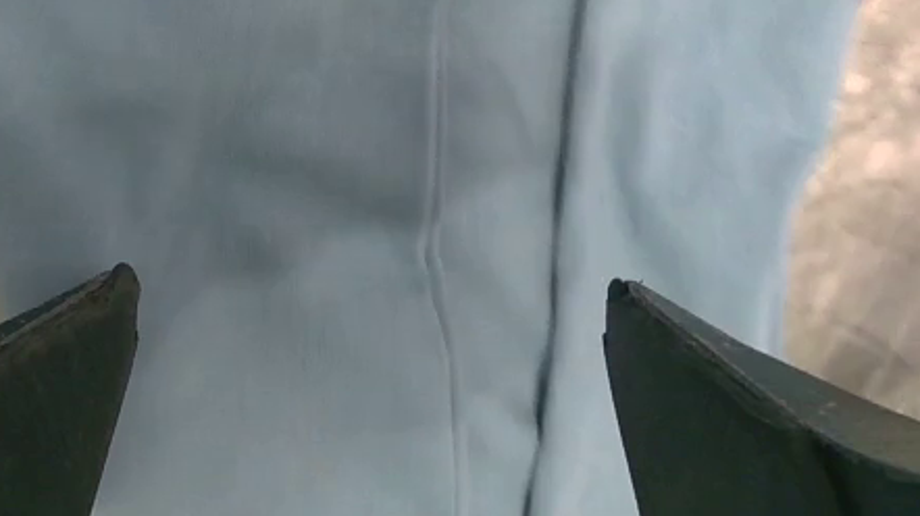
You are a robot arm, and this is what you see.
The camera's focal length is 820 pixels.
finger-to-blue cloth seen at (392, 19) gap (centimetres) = 7
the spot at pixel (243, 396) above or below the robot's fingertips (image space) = below
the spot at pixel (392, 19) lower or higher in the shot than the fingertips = higher
